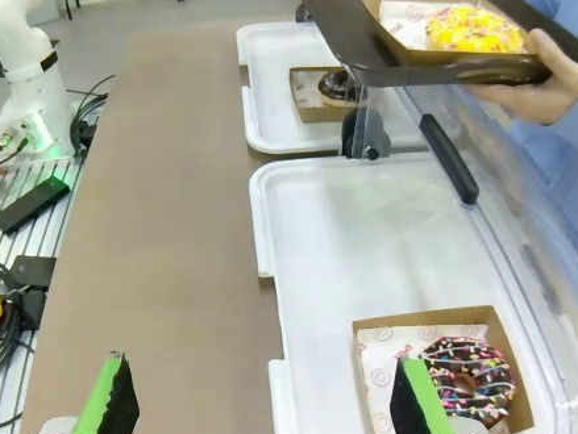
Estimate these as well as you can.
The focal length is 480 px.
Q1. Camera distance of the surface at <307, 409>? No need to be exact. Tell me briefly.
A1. Around 0.39 m.

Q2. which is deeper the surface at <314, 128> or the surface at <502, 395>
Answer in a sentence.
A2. My answer is the surface at <314, 128>.

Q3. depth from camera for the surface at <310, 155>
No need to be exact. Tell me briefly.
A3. 0.65 m or so.

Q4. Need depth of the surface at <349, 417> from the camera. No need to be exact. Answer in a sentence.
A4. I'd say 0.39 m.

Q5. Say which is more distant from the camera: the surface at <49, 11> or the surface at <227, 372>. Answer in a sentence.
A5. The surface at <49, 11> is further away.

